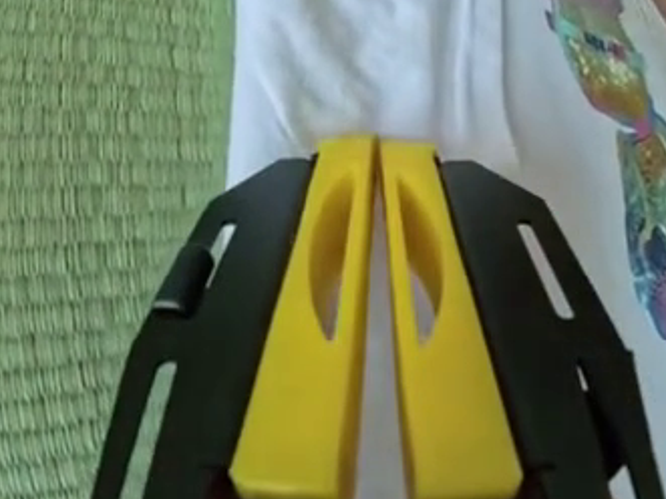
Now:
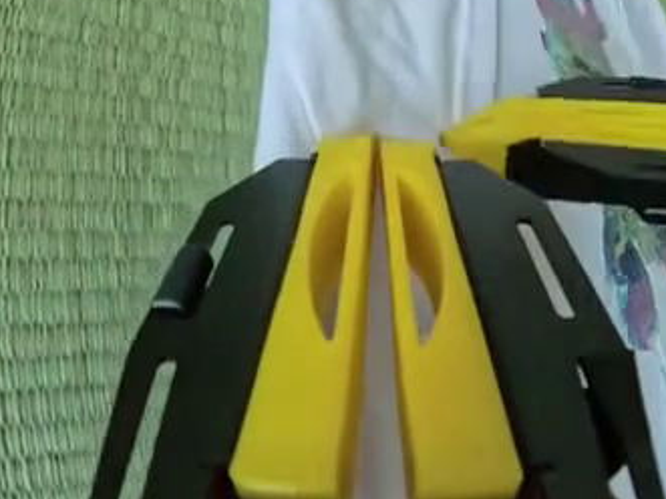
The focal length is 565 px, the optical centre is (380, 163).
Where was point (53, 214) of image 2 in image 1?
[3, 262]
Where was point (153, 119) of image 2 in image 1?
[102, 155]
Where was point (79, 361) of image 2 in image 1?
[38, 405]
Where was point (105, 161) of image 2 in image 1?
[54, 204]
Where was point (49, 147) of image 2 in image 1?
out of view
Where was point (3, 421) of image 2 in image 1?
out of view
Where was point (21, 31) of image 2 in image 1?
out of view
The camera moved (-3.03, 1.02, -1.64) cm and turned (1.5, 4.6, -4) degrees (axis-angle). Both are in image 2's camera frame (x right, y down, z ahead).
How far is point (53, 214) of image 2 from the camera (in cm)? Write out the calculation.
Match in image 1: (3, 262)
Lens distortion: too large to triangulate
Depth by eye ≈ 15.9 cm
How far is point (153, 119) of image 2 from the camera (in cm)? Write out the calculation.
Match in image 1: (102, 155)
Lens distortion: too large to triangulate
Depth by eye ≈ 19.4 cm
